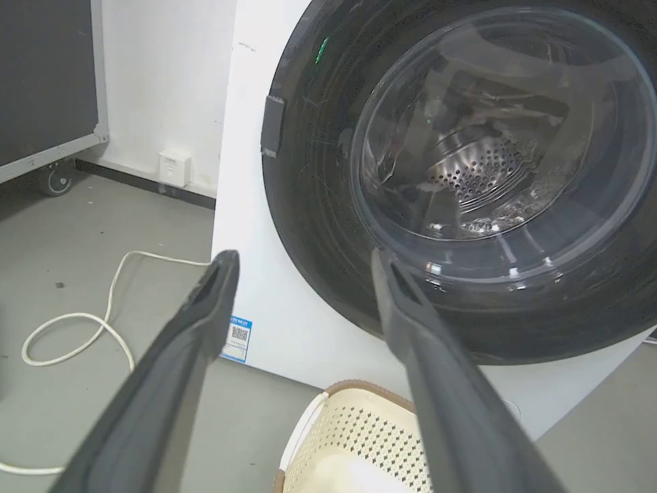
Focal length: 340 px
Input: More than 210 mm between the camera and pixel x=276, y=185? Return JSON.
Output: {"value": true}
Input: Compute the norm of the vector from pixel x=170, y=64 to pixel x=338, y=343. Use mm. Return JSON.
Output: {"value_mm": 904}
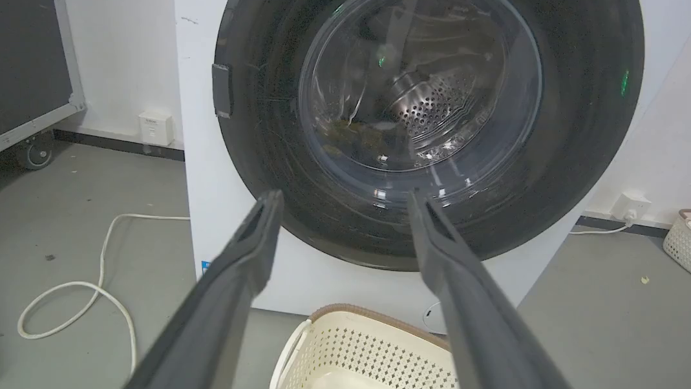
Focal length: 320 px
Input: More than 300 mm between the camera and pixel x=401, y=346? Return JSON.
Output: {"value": true}
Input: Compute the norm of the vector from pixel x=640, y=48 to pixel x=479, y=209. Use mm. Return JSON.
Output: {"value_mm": 254}
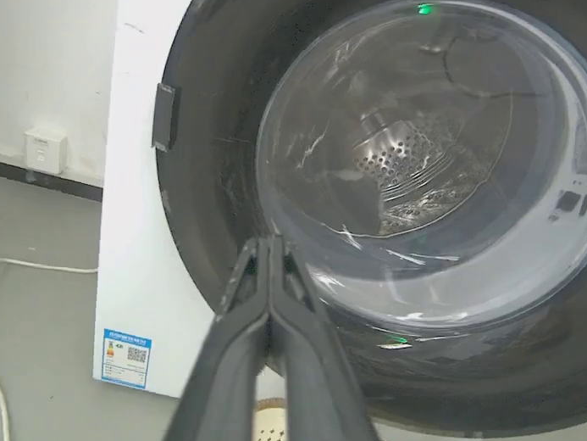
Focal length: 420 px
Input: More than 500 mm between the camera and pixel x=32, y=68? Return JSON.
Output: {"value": true}
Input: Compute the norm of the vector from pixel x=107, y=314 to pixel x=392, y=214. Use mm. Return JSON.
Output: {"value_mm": 399}
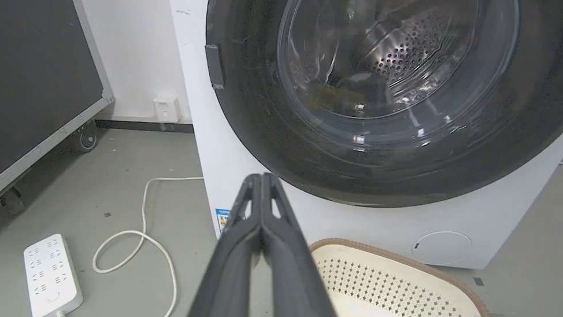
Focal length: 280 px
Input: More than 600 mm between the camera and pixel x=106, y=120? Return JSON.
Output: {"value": true}
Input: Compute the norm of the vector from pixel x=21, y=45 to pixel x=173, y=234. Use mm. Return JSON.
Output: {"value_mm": 694}
